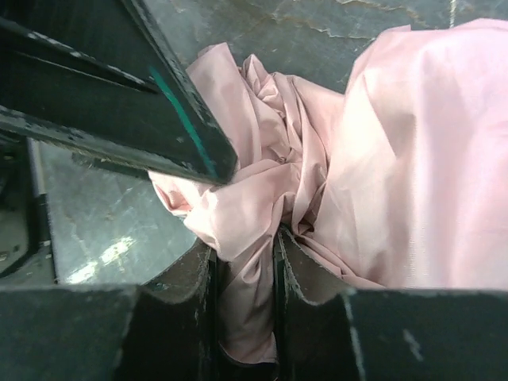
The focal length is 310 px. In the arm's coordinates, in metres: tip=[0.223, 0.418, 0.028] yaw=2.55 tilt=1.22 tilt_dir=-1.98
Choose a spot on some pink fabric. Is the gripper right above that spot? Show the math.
Pink fabric: pixel (385, 175)
Where the gripper would land: (248, 228)
Offset right in the image ≈ 0.064 m
Offset up in the image ≈ 0.010 m
Image right, in the arm's axes = (cos(yaw), sin(yaw)) = (cos(2.55), sin(2.55)) = (-0.830, 0.558)
Image up, in the arm's axes = (-sin(yaw), cos(yaw)) = (-0.558, -0.830)
Move = offset right * image right + offset up * image up = 0.064 * (-0.830, 0.558) + 0.010 * (-0.558, -0.830) = (-0.059, 0.027) m
New position = tip + move = (0.223, 0.418) + (-0.059, 0.027) = (0.164, 0.445) m
Length of the move = sqrt((-0.059)^2 + 0.027^2) = 0.065 m
Lined up (within 0.02 m)? 0.065 >= 0.02, so no
